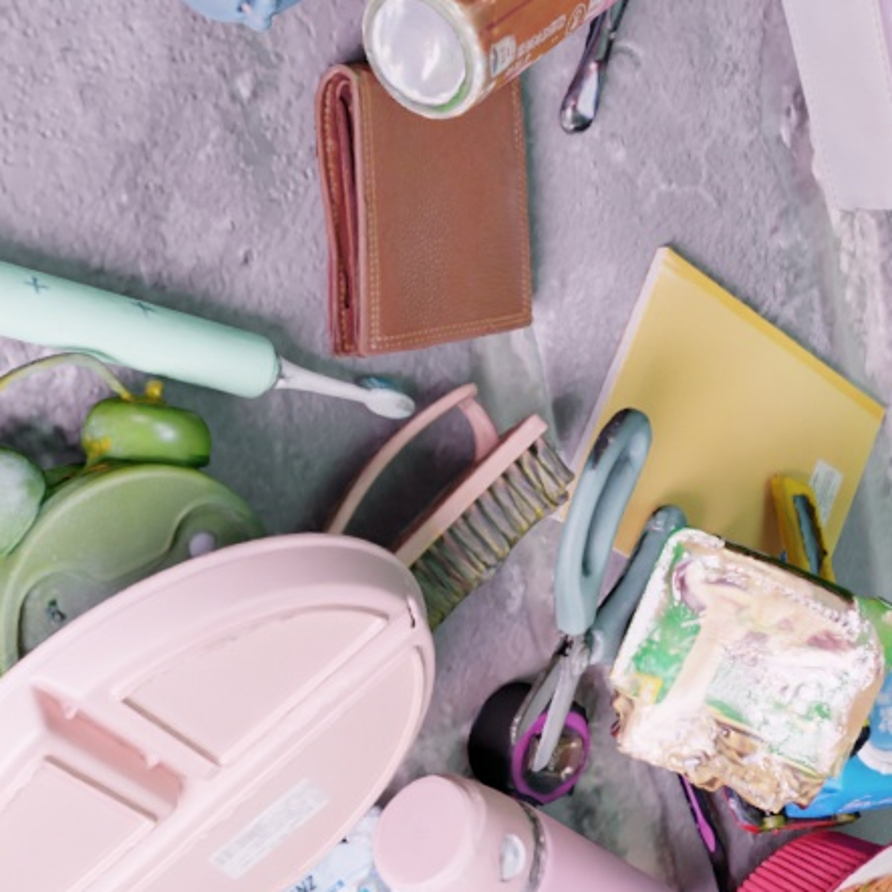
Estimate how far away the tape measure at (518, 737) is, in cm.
88.0
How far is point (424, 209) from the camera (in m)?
0.764
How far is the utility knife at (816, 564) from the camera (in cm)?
96.5
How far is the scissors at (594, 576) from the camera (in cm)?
83.7
